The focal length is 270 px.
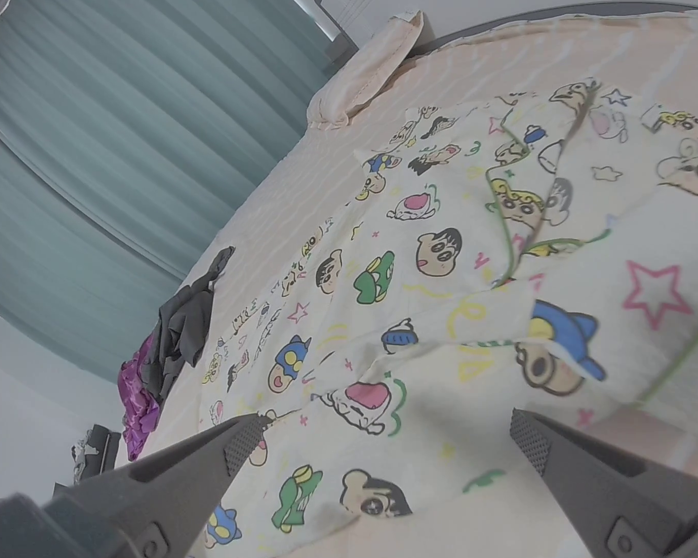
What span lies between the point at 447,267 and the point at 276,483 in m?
0.198

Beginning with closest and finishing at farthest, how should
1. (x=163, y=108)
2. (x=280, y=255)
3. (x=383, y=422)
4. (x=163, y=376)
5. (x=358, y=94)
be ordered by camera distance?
(x=383, y=422)
(x=280, y=255)
(x=163, y=376)
(x=358, y=94)
(x=163, y=108)

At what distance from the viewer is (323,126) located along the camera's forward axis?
2.743 ft

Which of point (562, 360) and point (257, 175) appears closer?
point (562, 360)

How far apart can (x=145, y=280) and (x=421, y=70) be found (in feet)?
6.629

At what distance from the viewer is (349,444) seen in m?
0.137

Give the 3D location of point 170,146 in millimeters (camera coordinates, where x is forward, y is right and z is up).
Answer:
(1297, -1042, 759)

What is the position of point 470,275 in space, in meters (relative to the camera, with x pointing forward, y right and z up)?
(0.157, 0.077, 0.002)

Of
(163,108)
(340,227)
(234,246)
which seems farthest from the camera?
(163,108)

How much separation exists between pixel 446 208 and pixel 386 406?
15.6 cm

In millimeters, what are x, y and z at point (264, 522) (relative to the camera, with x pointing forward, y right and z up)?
(148, -67, -176)

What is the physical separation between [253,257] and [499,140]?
48.0cm

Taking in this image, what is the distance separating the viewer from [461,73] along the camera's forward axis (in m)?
0.373

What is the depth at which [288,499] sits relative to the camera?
145 millimetres

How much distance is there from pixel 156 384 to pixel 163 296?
4.986ft

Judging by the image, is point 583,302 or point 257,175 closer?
point 583,302

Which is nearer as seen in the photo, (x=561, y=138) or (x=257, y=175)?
(x=561, y=138)

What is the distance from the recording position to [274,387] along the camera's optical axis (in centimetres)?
23.8

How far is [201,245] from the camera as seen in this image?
1.647 metres

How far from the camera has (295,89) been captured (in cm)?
134.3

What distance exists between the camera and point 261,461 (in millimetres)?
181

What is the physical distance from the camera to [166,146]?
4.229 ft
